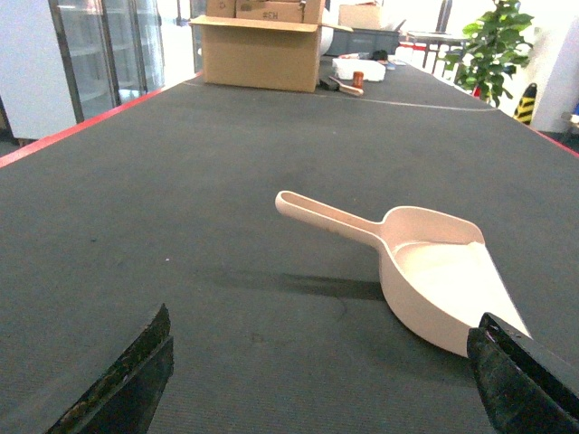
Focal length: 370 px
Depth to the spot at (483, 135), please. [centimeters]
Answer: ~105.8 cm.
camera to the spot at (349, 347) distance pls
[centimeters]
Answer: ~33.9 cm.
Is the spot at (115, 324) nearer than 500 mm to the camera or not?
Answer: Yep.
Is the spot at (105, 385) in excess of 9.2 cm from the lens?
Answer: Nope.
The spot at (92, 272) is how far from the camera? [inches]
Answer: ~16.1 in.
